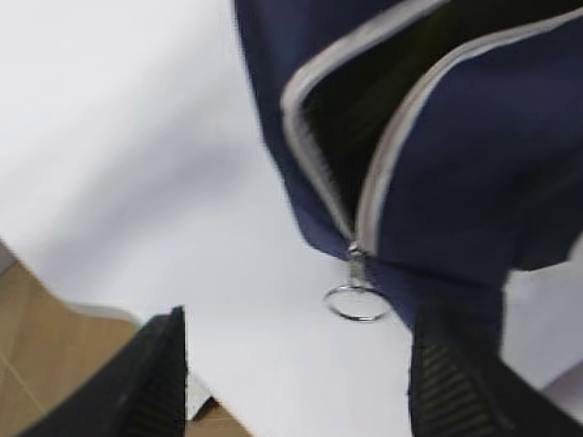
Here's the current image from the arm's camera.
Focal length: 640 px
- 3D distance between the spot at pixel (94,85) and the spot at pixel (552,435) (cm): 51
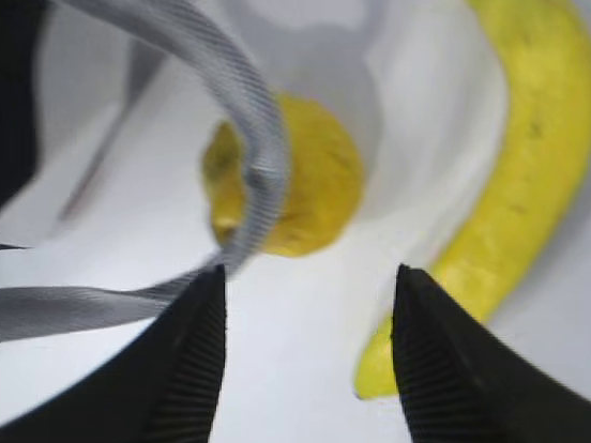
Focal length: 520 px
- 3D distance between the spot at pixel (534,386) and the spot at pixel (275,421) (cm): 29
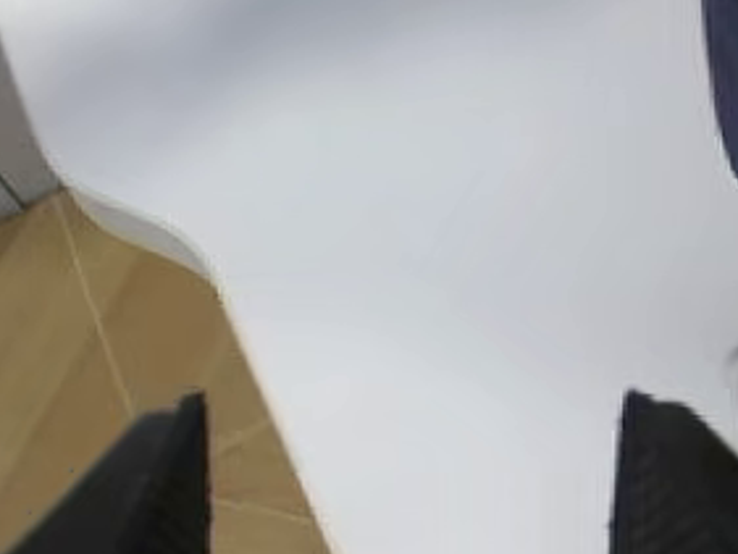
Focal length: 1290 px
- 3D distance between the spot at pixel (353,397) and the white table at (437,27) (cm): 10
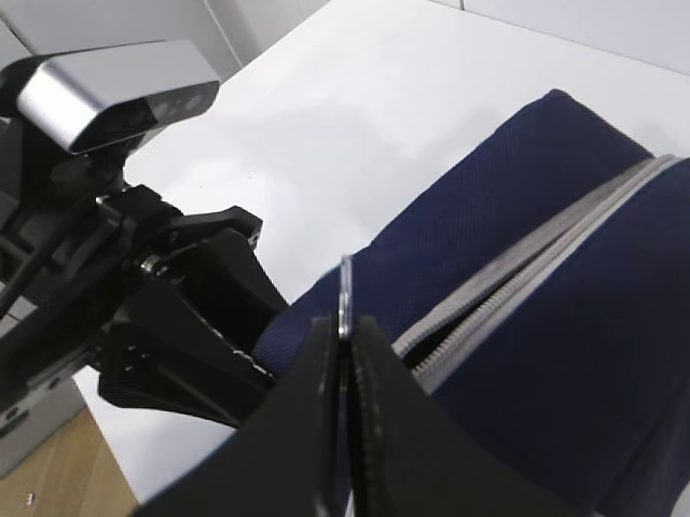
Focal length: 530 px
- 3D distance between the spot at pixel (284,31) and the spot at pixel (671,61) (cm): 89
